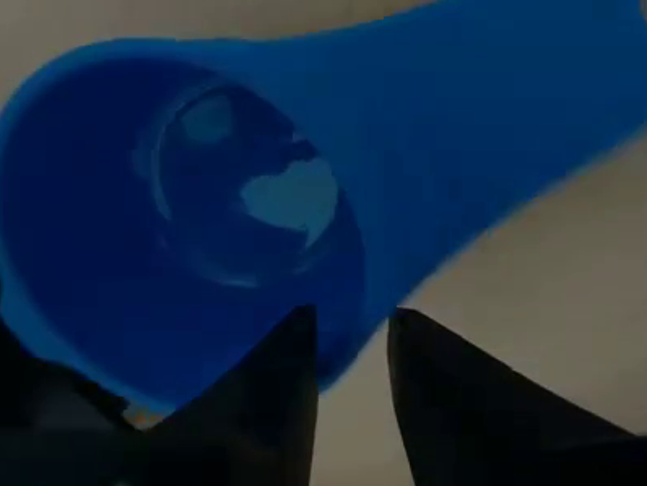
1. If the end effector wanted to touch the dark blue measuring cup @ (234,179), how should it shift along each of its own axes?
Left 3.0 cm, up 2.3 cm, forward 3.9 cm.
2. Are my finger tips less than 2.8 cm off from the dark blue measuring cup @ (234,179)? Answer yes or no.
No.
